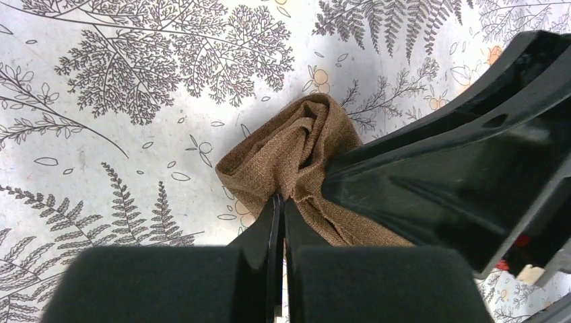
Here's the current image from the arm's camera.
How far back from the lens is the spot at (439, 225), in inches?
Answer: Roughly 5.4 inches.
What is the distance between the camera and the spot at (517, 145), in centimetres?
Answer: Roughly 11.3 centimetres.
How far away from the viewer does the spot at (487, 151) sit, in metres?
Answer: Roughly 0.118 metres.
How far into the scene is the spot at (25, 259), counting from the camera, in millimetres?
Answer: Roughly 134 millimetres.
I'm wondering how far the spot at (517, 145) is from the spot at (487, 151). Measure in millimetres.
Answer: Roughly 10 millimetres.
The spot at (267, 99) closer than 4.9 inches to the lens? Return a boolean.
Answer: False
